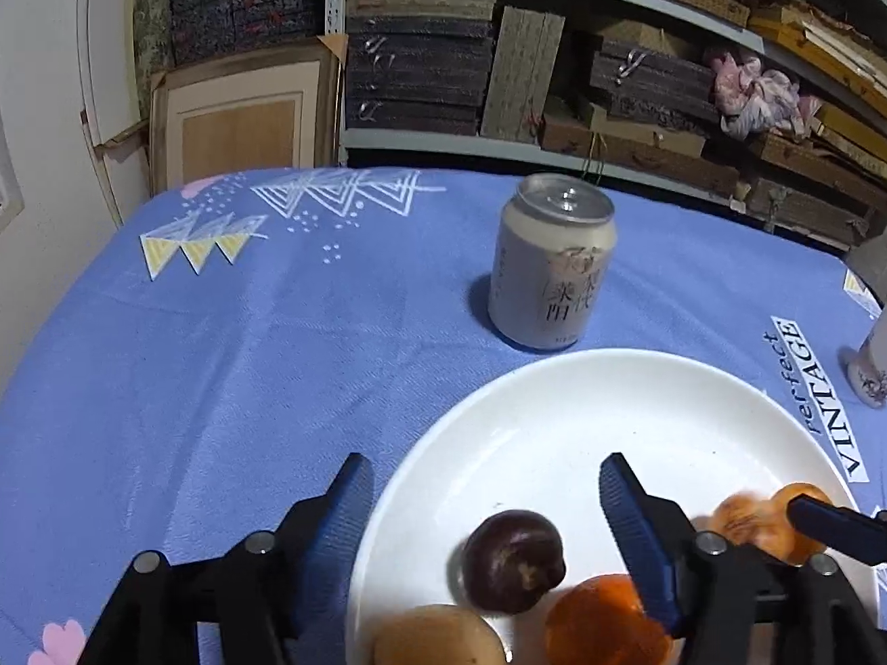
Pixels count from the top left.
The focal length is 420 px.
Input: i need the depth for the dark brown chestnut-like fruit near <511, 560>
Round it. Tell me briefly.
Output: Maybe 14 centimeters.
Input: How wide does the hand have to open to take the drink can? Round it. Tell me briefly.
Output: Looks like 6 centimeters.
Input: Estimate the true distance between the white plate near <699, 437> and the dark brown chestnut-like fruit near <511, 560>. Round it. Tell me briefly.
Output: Looks like 13 centimeters.
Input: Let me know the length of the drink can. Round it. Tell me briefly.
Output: Approximately 10 centimeters.
